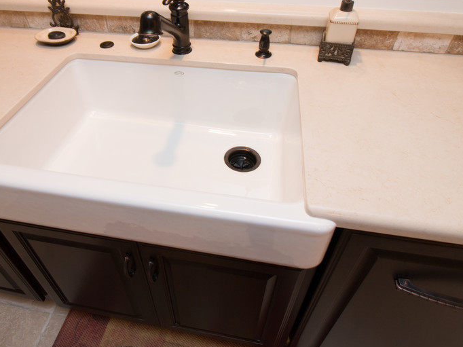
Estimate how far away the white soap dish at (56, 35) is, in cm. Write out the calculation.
Edge pixels: (35, 35), (76, 35)
Real size ≈ 13.6 cm
Size in pixels = 76 − 35 = 41 px
Focal length ≈ 310 px
Depth = focal length × real size / size in pixels = 310 × 13.6 / 41 = 102.8 cm
